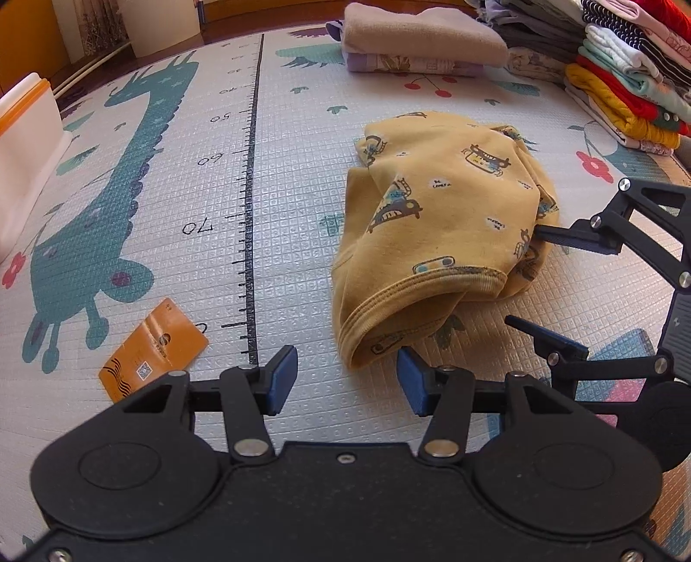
- Give me the depth of the orange card @ (x=151, y=350). (Unit: cm)
- 19.2 cm
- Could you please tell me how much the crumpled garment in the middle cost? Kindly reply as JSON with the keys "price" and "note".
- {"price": null, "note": "The price can't be told from the photo."}
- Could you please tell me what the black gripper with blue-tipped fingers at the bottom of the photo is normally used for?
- Grasping and moving objects
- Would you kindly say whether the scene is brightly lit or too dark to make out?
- Brightly lit
- Compared to the crumpled yellow printed garment @ (x=440, y=215), how much farther from the lens is the spot at (x=387, y=71) (cm)?
- 25.3 cm
